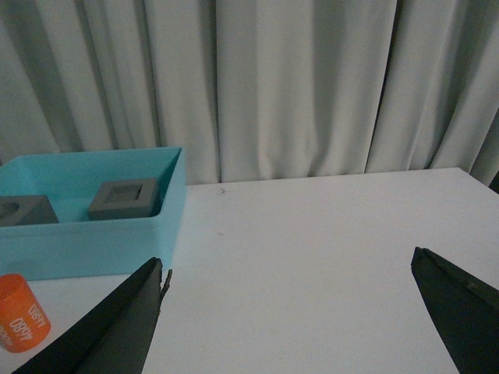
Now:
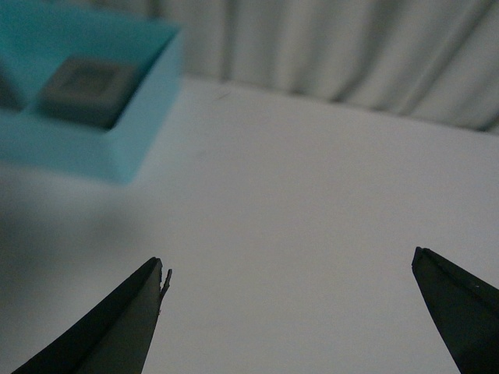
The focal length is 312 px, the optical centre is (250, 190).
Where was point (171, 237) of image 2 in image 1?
[237, 277]
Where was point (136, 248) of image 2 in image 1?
[210, 290]
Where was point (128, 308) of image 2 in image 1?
on the gripper
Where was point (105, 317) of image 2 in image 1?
on the gripper
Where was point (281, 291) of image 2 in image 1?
[348, 304]
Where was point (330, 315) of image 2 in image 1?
[400, 317]
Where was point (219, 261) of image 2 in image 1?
[285, 289]
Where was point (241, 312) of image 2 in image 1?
[318, 327]
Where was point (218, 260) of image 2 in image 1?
[284, 289]
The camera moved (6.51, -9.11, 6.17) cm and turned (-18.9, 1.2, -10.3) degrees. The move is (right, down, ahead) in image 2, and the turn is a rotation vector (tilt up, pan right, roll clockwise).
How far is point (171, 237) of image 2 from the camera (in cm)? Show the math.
Match in image 1: (237, 277)
Lens distortion: small
Without the rotation = (237, 277) rotated by (18.9, -1.2, 10.3) degrees = (225, 168)
Disparity in y = 168 - 237 = -69 px
Pixels from centre = 168 - 190 = -22 px
Depth = (focal length · move down - pixels from centre · move ahead) / disparity = (312 · (-9.11) - (-22) · 6.17) / (-69) = (-2842.32 - (-135.74)) / (-69) = -2706.58 / (-69) = 39.2 cm
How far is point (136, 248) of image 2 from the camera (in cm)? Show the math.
Match in image 1: (210, 290)
Lens distortion: small
Without the rotation = (210, 290) rotated by (18.9, -1.2, 10.3) degrees = (198, 176)
Disparity in y = 176 - 248 = -72 px
Pixels from centre = 176 - 190 = -14 px
Depth = (focal length · move down - pixels from centre · move ahead) / disparity = (312 · (-9.11) - (-14) · 6.17) / (-72) = (-2842.32 - (-86.38)) / (-72) = -2755.94 / (-72) = 38.3 cm
